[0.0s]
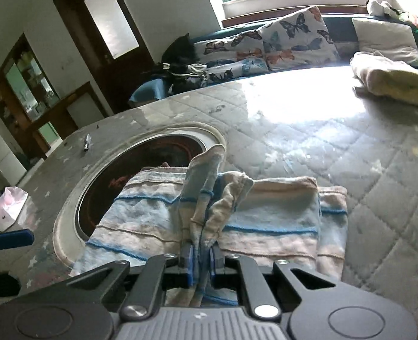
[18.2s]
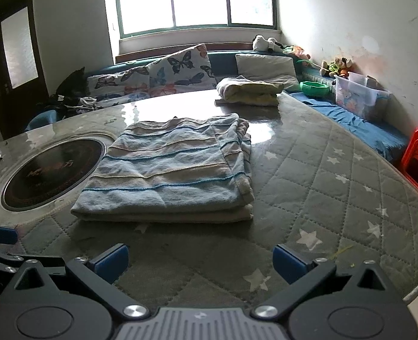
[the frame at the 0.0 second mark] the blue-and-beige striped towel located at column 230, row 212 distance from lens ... 145 mm
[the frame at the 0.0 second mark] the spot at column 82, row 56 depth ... 2165 mm
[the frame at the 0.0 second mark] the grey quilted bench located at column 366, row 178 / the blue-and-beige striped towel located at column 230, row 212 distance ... 157 mm
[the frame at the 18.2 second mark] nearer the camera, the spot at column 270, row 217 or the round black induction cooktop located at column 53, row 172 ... the spot at column 270, row 217
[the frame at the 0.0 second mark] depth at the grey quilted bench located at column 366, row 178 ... 190 mm
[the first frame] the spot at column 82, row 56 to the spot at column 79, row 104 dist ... 726 mm
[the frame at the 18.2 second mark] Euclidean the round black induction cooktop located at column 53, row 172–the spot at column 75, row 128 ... 223 mm
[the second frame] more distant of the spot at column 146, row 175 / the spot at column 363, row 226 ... the spot at column 146, row 175
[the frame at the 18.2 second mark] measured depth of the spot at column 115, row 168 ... 274 mm
